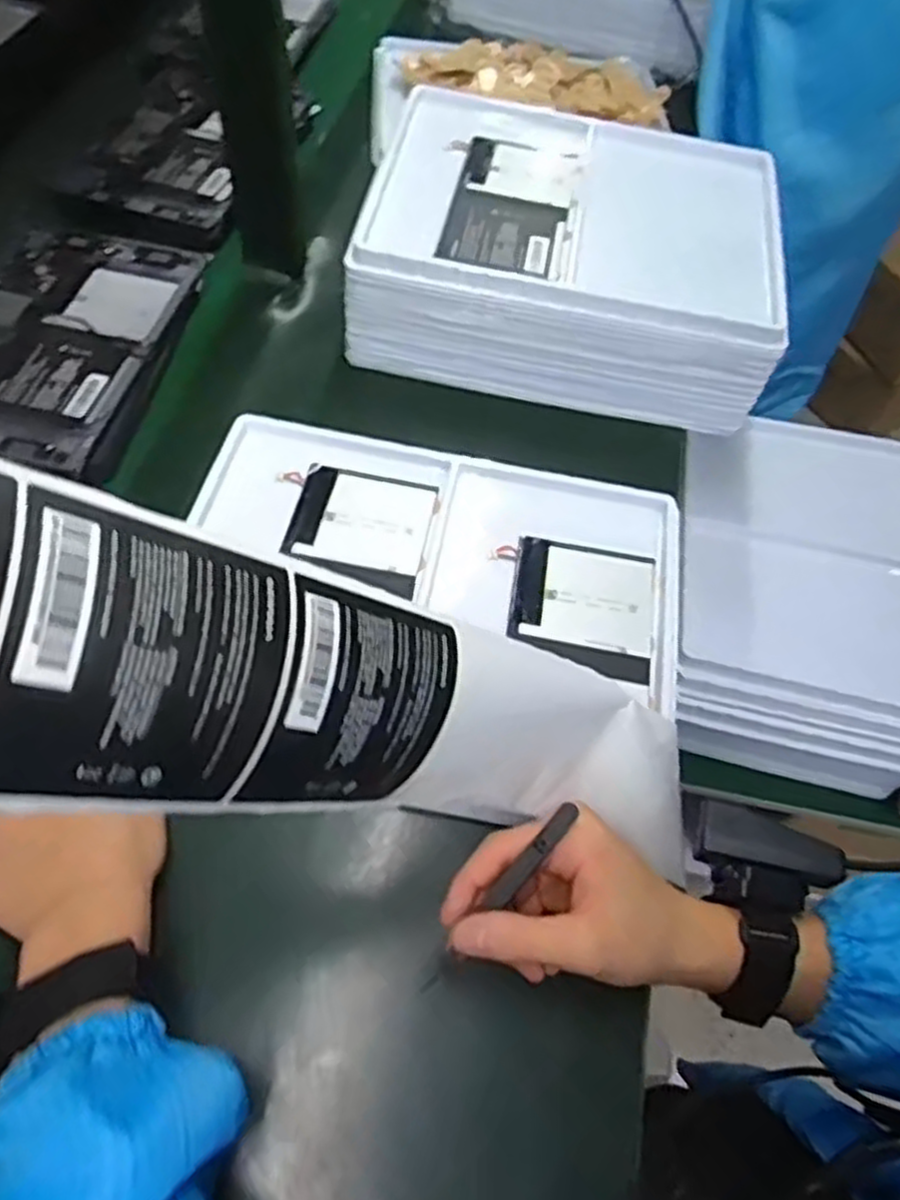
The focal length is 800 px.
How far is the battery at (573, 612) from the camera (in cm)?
52.4
